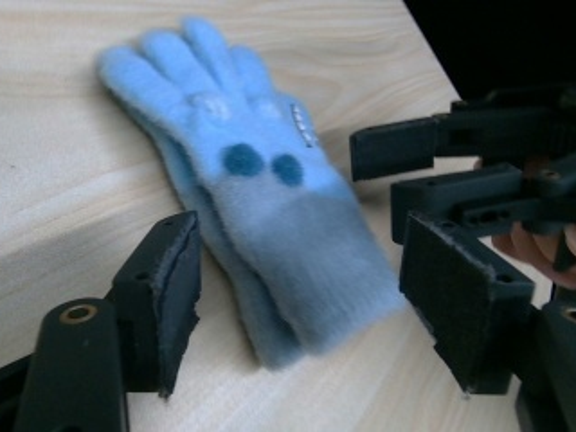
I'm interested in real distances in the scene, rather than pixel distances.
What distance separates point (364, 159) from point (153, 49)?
10.0cm

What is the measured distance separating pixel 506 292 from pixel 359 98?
203mm

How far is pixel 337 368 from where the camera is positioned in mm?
154

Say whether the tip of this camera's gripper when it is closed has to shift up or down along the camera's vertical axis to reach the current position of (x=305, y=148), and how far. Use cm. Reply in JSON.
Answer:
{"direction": "up", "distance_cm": 3.4}

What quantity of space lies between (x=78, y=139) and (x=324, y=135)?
0.413 feet

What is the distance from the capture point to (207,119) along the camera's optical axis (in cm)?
12.6

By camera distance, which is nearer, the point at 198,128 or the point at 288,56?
the point at 198,128

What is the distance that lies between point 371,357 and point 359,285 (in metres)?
0.056

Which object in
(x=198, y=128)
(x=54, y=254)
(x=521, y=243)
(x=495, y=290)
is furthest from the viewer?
(x=521, y=243)

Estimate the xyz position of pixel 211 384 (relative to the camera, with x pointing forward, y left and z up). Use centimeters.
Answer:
(11.7, 2.3, -5.1)

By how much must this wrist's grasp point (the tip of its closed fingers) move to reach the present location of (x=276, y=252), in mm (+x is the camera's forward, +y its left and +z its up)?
(10, 8, -4)

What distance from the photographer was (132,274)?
0.067 m

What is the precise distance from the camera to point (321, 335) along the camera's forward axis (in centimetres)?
11.9

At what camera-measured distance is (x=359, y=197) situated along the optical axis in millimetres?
209

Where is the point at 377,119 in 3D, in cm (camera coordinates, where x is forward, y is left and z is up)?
(25.6, -5.7, 6.2)

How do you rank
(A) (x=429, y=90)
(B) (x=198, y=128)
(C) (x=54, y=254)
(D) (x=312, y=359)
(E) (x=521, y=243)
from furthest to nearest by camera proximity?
(A) (x=429, y=90) → (E) (x=521, y=243) → (D) (x=312, y=359) → (B) (x=198, y=128) → (C) (x=54, y=254)

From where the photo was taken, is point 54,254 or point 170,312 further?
point 54,254

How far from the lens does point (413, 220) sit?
0.094 meters

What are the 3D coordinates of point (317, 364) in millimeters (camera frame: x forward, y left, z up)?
(148, -11, -56)

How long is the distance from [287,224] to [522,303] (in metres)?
0.075

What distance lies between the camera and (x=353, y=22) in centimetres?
28.9

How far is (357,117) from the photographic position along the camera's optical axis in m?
0.238

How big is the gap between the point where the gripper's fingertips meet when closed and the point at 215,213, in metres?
0.031

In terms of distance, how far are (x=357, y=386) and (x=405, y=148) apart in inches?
4.15

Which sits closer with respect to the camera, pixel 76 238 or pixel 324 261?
pixel 76 238

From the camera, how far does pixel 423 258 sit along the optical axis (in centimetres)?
8.9

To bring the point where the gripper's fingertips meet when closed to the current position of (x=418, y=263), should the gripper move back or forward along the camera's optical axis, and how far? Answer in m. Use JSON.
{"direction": "back", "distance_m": 0.023}
